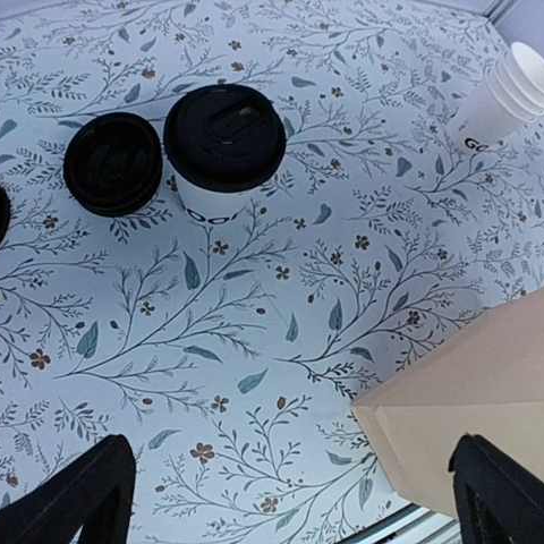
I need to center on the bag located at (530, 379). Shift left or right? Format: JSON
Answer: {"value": "right"}
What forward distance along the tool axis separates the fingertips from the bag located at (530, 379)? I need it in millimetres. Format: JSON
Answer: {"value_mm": 60}
